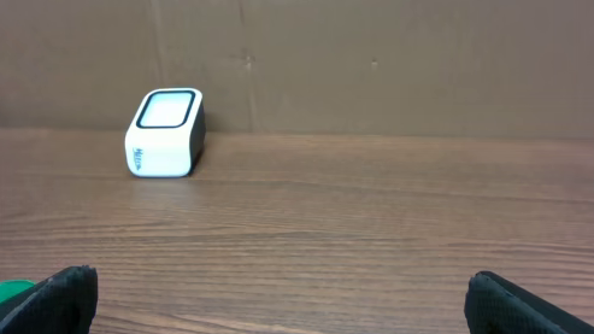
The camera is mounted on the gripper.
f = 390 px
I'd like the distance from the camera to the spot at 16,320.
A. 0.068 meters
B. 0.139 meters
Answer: A
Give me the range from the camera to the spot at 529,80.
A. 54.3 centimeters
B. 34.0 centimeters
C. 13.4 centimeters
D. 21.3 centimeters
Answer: A
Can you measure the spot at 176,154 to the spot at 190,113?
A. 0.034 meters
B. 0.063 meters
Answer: B
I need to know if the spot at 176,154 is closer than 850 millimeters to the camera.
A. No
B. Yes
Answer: B
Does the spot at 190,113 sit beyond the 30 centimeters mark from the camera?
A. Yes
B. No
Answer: A
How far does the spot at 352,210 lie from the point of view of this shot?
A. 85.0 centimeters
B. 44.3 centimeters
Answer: B
